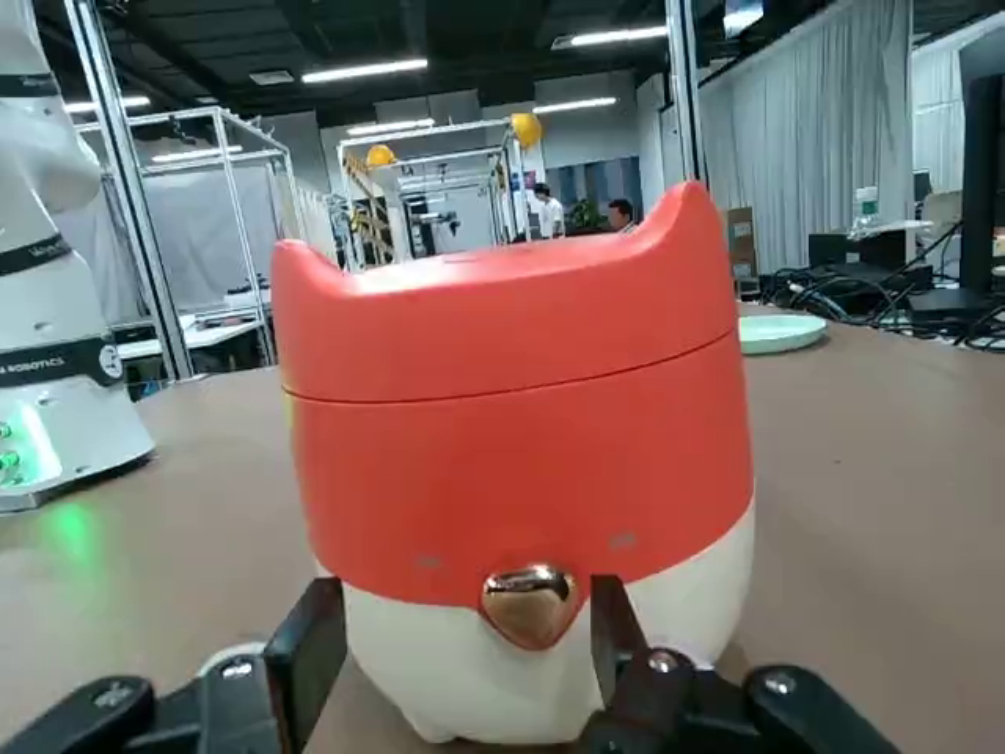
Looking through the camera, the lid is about 15.5 cm away.
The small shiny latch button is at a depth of 16.5 cm.
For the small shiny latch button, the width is 2.7 cm.
